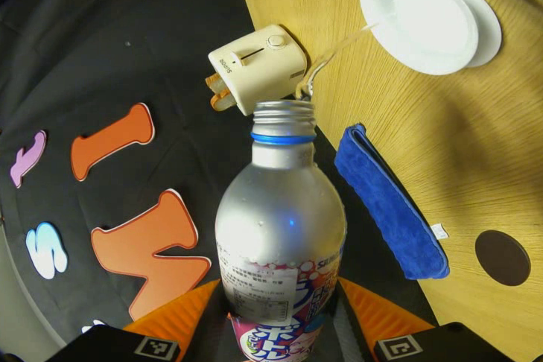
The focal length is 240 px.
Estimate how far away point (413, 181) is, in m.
0.350
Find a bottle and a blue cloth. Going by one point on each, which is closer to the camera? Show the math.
Bottle: at (279, 219), depth ≈ 8.7 cm
Blue cloth: at (362, 167), depth ≈ 45.5 cm
Depths: 8.7 < 45.5
Closer to the camera: bottle
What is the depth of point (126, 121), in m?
0.501
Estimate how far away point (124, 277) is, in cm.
54.2
